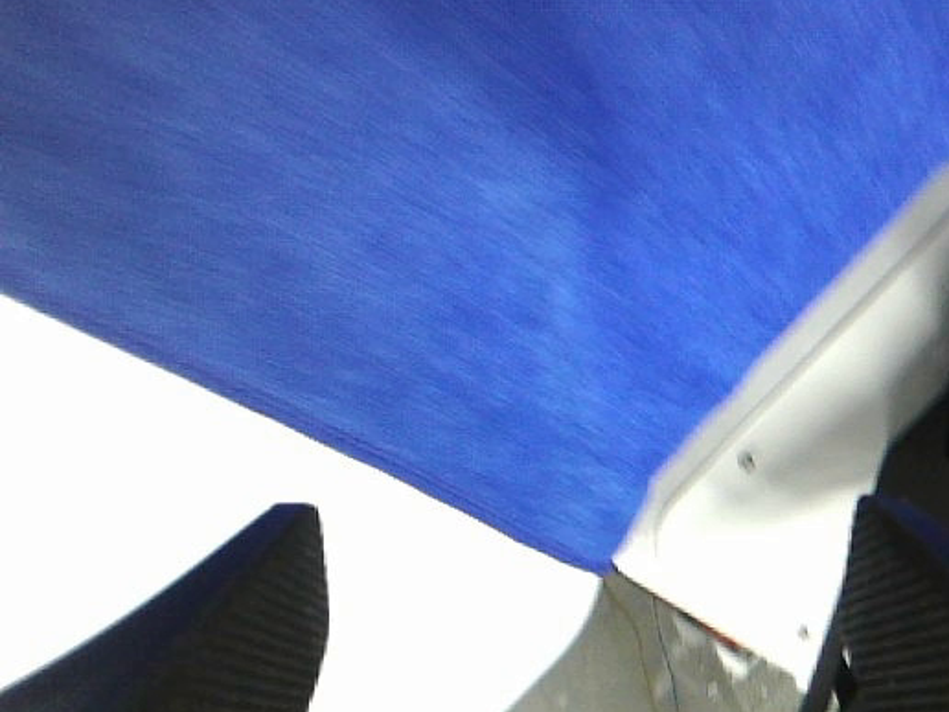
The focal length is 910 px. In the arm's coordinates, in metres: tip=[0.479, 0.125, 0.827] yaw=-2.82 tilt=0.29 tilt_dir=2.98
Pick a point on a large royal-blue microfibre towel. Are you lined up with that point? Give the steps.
Large royal-blue microfibre towel: at (460, 203)
Spot straight below the gripper: (472, 277)
Error right in the image ≈ -0.002 m
Error up in the image ≈ 0.016 m
Image right, in the arm's axes = (cos(yaw), sin(yaw)) = (cos(-2.82), sin(-2.82)) = (-0.949, -0.316)
Image up, in the arm's axes = (-sin(yaw), cos(yaw)) = (0.316, -0.949)
Move = error right · image right + error up · image up = -0.002 · (-0.949, -0.316) + 0.016 · (0.316, -0.949) = (0.007, -0.015) m
New position = tip + move = (0.479, 0.125) + (0.007, -0.015) = (0.486, 0.110) m
Distance to move = √(0.007² + (-0.015)²) = 0.017 m
Lined up (within 0.02 m)? 0.017 < 0.02, so yes
